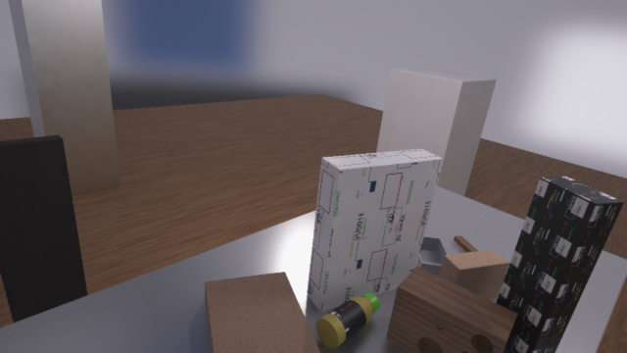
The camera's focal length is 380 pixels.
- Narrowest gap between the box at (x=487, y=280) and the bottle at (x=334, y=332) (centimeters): 13
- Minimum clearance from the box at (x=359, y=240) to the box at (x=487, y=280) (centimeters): 4
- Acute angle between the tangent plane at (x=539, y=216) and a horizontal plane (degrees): 90
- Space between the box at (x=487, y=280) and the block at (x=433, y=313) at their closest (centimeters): 7
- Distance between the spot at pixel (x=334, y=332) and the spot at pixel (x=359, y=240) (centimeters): 13
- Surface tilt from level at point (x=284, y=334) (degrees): 0
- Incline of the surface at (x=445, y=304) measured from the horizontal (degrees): 1
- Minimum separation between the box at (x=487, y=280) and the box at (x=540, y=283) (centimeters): 5
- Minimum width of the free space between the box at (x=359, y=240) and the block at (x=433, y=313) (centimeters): 6
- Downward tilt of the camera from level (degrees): 22
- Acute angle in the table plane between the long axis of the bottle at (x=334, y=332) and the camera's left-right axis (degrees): 44
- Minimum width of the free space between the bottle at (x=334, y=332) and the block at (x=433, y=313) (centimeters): 3
